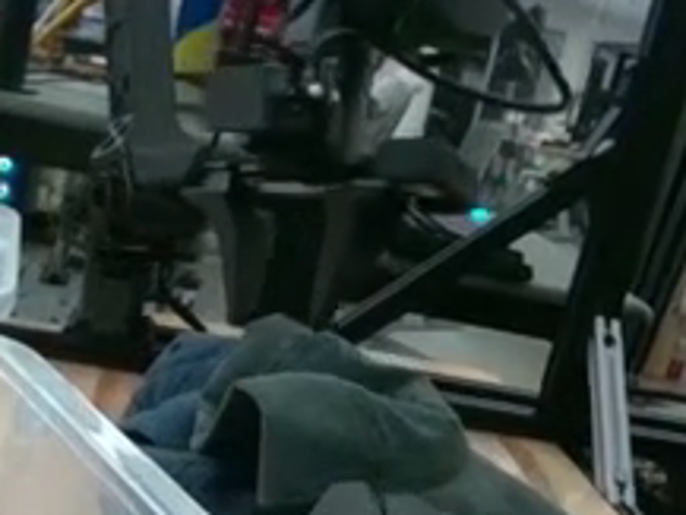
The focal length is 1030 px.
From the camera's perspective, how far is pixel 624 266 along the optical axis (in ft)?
2.594

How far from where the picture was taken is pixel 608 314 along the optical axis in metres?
0.796

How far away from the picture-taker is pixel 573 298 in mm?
798

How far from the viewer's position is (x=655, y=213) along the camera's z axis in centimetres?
78.4
